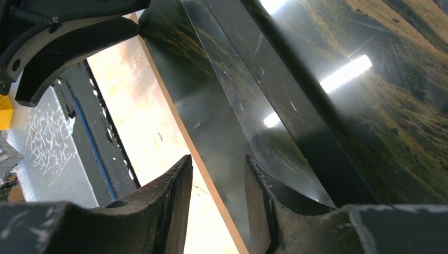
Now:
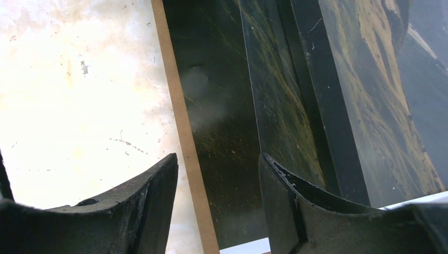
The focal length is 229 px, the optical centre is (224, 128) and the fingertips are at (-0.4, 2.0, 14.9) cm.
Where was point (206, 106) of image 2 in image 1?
[216, 158]
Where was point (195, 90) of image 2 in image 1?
[204, 146]
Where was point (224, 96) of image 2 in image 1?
[226, 145]
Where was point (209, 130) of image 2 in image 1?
[224, 178]
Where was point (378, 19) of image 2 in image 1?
out of view
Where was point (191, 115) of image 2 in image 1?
[208, 167]
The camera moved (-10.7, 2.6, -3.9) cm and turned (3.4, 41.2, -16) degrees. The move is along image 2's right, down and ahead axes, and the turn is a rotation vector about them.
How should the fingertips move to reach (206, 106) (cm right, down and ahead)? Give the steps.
In image 1: (216, 158)
Lens distortion: small
Corrected for the turn = (216, 158) rotated by (-3.4, -41.2, 16) degrees = (-6, 152)
Disparity in x = -6 − 206 = -212 px
Pixels from centre = -6 − 224 = -230 px
Depth = (focal length × move right − pixels from centre × move ahead) ÷ disparity = (229 × (-10.7) − (-230) × (-3.9)) ÷ (-212) = (-2450.3 − 897) ÷ (-212) = -3347.3 ÷ (-212) = 15.8 cm
Right of the camera = (x − centre x) × depth ÷ focal length = (206 − 224) × 15.8 ÷ 229 = -1.2 cm
Down from the camera = (y − centre y) × depth ÷ focal length = (106 − 128) × 15.8 ÷ 229 = -1.5 cm
From the fingertips = (right, down, depth) − fingertips = (-1.2, -1.5, 15.8) − (-0.4, 2.0, 14.9) = (-0.8, -3.5, 0.9) cm
Between the fingers? no
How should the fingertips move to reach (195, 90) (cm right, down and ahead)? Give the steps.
In image 1: (204, 146)
Lens distortion: small
Corrected for the turn = (204, 146) rotated by (-3.4, -41.2, 16) degrees = (-23, 131)
Disparity in x = -23 − 195 = -218 px
Pixels from centre = -23 − 224 = -247 px
Depth = (focal length × move right − pixels from centre × move ahead) ÷ disparity = (229 × (-10.7) − (-247) × (-3.9)) ÷ (-218) = (-2450.3 − 963.3) ÷ (-218) = -3413.6 ÷ (-218) = 15.7 cm
Right of the camera = (x − centre x) × depth ÷ focal length = (195 − 224) × 15.7 ÷ 229 = -2.0 cm
Down from the camera = (y − centre y) × depth ÷ focal length = (90 − 128) × 15.7 ÷ 229 = -2.6 cm
From the fingertips = (right, down, depth) − fingertips = (-2.0, -2.6, 15.7) − (-0.4, 2.0, 14.9) = (-1.6, -4.6, 0.8) cm
Between the fingers? no
